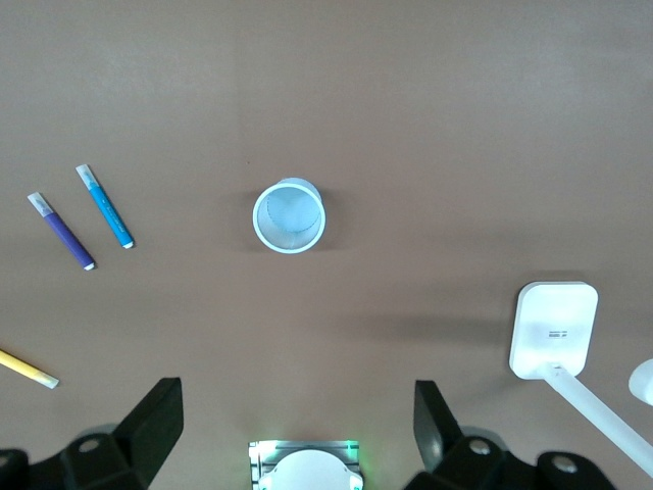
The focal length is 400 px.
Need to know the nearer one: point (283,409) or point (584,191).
point (584,191)

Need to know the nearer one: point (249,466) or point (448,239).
point (448,239)

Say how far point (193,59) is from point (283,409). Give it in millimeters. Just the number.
564

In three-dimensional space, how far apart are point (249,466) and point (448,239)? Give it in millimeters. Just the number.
535

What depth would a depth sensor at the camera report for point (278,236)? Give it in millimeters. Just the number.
550

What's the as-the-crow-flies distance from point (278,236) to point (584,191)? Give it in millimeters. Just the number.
456

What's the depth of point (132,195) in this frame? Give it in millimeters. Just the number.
577

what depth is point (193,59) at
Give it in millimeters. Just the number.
528

